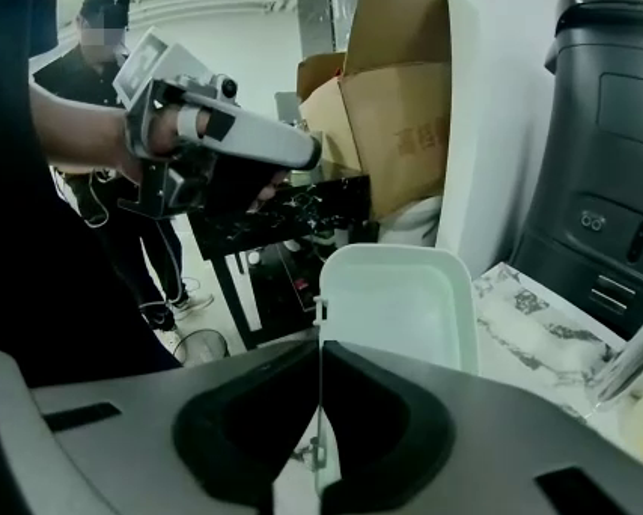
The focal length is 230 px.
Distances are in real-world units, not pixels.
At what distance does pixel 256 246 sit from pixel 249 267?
580 millimetres

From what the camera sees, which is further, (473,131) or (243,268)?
(243,268)

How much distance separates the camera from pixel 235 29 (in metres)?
1.862

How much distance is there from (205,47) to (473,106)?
3.129 metres

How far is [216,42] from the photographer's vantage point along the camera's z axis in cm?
188.4

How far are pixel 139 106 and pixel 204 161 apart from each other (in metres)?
0.074

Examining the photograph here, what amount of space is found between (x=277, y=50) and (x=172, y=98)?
319.0 cm

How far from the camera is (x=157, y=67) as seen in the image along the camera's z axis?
0.383 feet

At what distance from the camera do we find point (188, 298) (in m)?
1.464

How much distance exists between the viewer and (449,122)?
0.642 meters

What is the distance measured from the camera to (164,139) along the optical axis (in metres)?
0.147

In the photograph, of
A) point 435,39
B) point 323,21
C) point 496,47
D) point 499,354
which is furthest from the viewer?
point 323,21

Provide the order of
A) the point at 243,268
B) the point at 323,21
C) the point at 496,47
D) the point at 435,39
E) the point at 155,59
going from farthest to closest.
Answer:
the point at 243,268 → the point at 323,21 → the point at 435,39 → the point at 496,47 → the point at 155,59

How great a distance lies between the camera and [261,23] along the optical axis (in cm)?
190.5

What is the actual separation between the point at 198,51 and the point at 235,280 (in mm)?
2741

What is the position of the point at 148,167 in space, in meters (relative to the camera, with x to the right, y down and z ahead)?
(-0.150, -0.073, 0.159)

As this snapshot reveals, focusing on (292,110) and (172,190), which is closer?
(172,190)

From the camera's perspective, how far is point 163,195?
6.54 inches

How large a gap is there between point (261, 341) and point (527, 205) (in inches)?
48.04

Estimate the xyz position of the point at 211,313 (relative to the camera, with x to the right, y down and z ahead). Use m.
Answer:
(-0.697, 0.371, 1.376)

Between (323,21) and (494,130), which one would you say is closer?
(494,130)

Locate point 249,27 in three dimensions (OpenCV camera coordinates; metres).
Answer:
(-0.922, -2.775, 1.899)

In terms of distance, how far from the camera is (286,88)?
2410 mm
